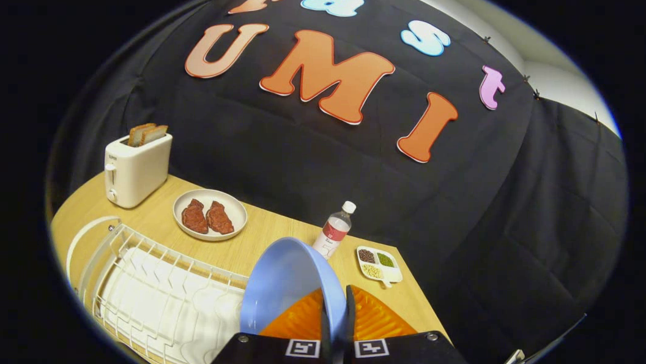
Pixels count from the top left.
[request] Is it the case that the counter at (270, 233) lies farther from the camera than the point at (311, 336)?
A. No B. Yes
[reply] B. Yes
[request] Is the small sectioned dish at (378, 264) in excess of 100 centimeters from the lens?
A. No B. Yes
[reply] A. No
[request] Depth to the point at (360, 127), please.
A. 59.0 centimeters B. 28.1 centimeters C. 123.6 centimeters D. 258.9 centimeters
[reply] A. 59.0 centimeters
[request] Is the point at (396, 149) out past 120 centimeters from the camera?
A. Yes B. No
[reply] B. No
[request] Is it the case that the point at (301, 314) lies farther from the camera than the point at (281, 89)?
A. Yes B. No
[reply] B. No
